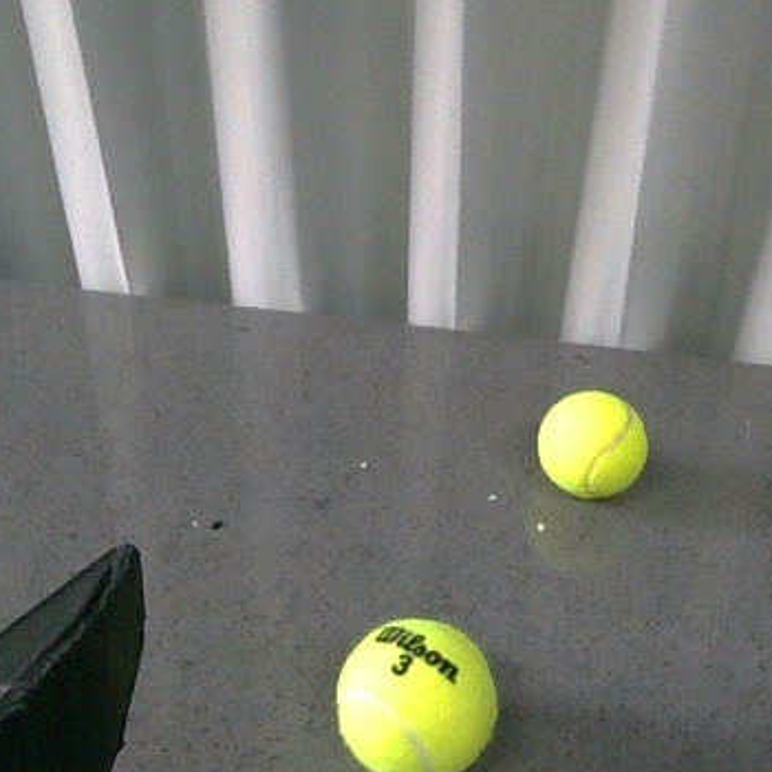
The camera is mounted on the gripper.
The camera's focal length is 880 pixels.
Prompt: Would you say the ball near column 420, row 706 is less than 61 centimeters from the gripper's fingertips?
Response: Yes

